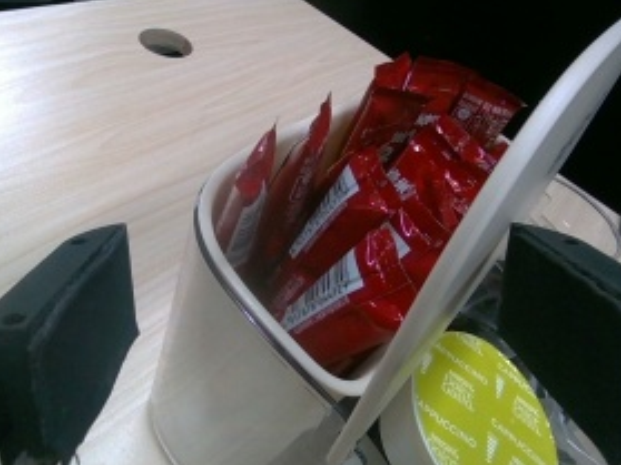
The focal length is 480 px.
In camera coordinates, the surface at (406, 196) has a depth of 0.160 metres.
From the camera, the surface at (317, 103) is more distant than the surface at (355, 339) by 0.331 metres.
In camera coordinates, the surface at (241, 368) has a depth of 0.133 metres.
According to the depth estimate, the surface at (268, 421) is 0.135 metres from the camera.
